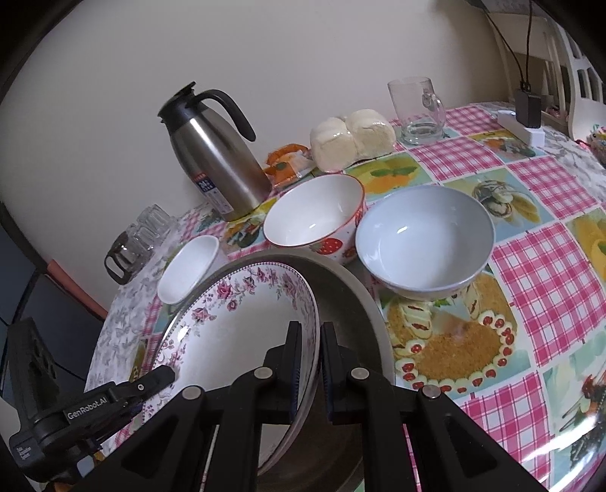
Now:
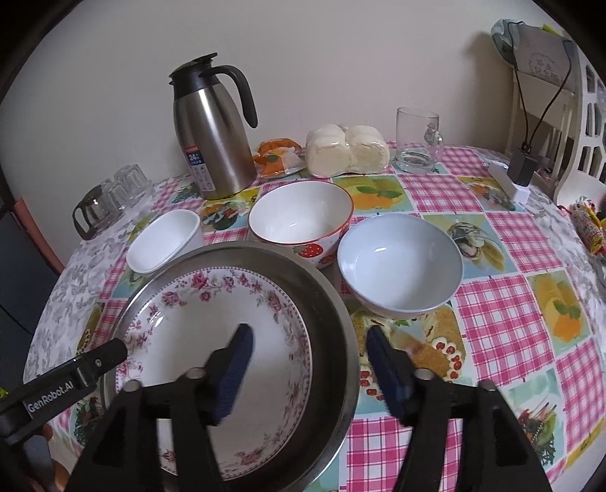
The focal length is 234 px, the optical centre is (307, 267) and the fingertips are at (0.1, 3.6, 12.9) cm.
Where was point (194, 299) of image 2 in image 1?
[222, 310]
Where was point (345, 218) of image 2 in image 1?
[358, 204]
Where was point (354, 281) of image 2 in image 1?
[380, 269]
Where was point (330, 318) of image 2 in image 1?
[356, 313]
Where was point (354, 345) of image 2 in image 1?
[385, 338]
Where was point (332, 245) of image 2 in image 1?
[350, 235]
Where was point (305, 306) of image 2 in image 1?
[333, 304]
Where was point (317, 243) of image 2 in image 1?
[333, 237]
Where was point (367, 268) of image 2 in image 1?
[392, 251]
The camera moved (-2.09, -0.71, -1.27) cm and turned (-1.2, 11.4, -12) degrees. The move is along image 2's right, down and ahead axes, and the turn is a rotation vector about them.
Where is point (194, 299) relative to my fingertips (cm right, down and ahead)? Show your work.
In image 1: (222, 310)
Lens distortion: too large to triangulate
Estimated depth ≈ 20.6 cm
Right of the camera ≈ -10.9 cm
Down from the camera ≈ 3.1 cm
Offset = (right, down, depth) − fingertips = (-10.9, 3.1, 20.6) − (0.1, 3.6, 12.9) = (-11.0, -0.5, 7.7) cm
Would the fingertips close on that exact spot? no
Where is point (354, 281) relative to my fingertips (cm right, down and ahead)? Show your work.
In image 1: (380, 269)
Lens distortion: too large to triangulate
Estimated depth ≈ 21.0 cm
Right of the camera = (x − centre x) × depth ÷ focal length = (354 − 307) × 21.0 ÷ 234 = 4.2 cm
Down from the camera = (y − centre y) × depth ÷ focal length = (281 − 267) × 21.0 ÷ 234 = 1.3 cm
Offset = (right, down, depth) − fingertips = (4.2, 1.3, 21.0) − (0.1, 3.6, 12.9) = (4.1, -2.3, 8.1) cm
Would the fingertips close on that exact spot? no
